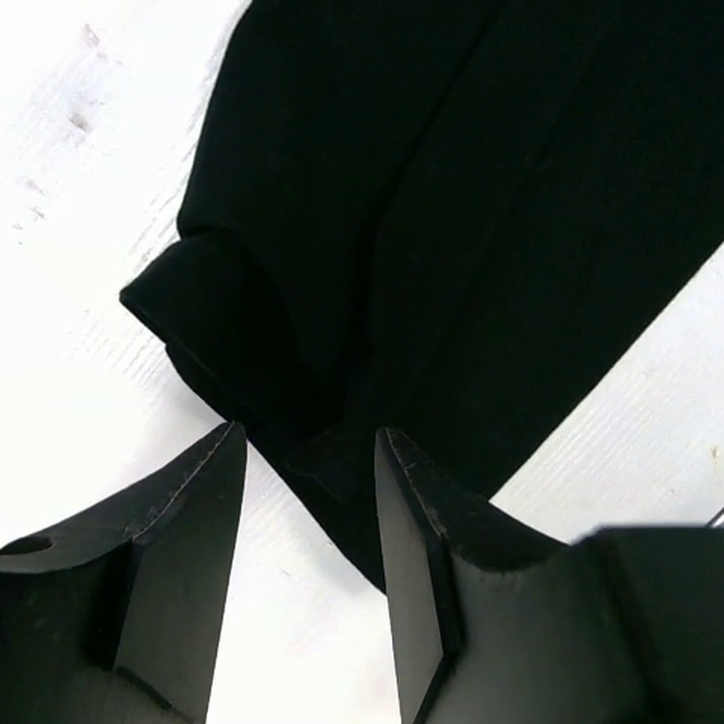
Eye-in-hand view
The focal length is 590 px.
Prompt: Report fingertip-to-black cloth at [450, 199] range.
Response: 12.6 cm

